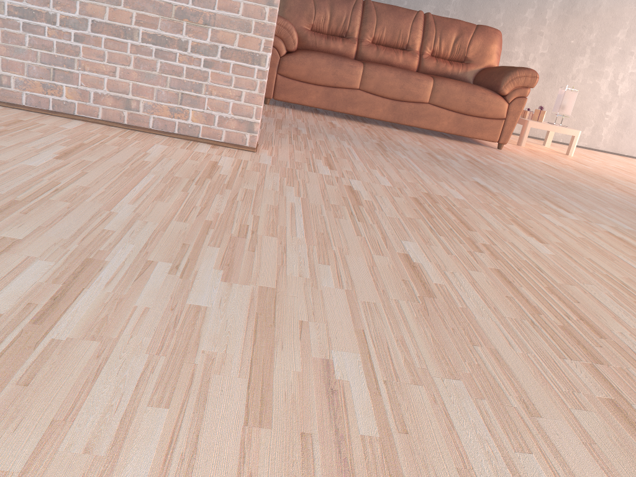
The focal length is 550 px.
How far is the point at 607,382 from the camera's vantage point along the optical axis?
105 centimetres

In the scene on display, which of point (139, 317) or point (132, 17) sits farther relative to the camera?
point (132, 17)

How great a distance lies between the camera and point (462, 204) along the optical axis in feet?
7.43

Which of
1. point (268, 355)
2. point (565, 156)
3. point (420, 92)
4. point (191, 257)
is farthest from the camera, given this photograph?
point (565, 156)

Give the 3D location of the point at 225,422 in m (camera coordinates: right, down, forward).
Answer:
(-0.12, 0.24, 0.73)

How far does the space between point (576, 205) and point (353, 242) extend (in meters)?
1.73

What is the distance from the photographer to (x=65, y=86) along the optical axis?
231 centimetres

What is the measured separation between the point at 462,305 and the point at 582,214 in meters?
1.61

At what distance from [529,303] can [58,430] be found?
109 centimetres

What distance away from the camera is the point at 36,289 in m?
0.96

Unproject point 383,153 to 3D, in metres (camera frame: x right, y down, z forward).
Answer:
(0.37, -0.49, 3.13)

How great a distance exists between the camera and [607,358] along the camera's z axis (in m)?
1.15

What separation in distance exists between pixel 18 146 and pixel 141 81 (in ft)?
2.23

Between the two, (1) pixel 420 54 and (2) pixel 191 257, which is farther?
(1) pixel 420 54

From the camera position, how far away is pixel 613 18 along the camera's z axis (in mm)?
5841

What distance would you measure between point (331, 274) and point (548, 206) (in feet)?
5.55

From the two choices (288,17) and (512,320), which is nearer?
(512,320)

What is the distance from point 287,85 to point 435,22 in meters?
1.61

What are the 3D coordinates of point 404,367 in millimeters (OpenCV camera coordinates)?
(150, 224, 951)

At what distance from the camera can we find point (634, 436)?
35.0 inches

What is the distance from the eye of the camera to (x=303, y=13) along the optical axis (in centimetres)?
469

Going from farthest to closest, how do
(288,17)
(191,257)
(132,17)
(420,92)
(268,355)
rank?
(288,17), (420,92), (132,17), (191,257), (268,355)

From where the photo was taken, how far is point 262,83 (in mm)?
2346
